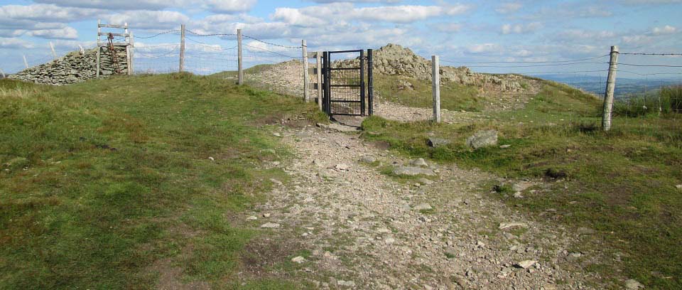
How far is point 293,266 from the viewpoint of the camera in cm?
507

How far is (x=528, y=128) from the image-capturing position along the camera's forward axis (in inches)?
447

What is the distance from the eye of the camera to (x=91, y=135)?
31.6 feet

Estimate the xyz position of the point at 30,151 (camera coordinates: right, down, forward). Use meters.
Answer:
(-4.95, 0.10, 7.95)

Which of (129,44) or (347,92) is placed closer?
(347,92)

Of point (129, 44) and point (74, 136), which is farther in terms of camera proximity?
point (129, 44)

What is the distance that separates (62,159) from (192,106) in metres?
7.66

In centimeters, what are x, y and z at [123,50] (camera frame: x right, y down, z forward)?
(-1135, -496, 2611)

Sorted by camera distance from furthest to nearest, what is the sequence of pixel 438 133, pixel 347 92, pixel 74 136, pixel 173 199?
1. pixel 347 92
2. pixel 438 133
3. pixel 74 136
4. pixel 173 199

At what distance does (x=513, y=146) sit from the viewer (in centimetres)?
1021

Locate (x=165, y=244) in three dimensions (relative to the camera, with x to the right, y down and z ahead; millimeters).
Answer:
(-1838, 1048, 5238)

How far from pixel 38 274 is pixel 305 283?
237 centimetres

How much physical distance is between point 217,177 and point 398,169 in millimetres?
3325

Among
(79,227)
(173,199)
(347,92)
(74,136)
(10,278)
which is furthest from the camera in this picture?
(347,92)

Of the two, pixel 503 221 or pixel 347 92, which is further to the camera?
pixel 347 92

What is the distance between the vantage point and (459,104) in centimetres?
1880

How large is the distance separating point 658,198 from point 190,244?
19.9 feet

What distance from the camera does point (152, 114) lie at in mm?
13938

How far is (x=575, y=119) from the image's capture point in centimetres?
1583

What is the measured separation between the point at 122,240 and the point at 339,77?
18.6 meters

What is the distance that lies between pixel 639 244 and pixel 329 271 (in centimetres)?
353

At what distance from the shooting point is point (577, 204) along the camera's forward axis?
271 inches

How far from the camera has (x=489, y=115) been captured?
17.1 metres
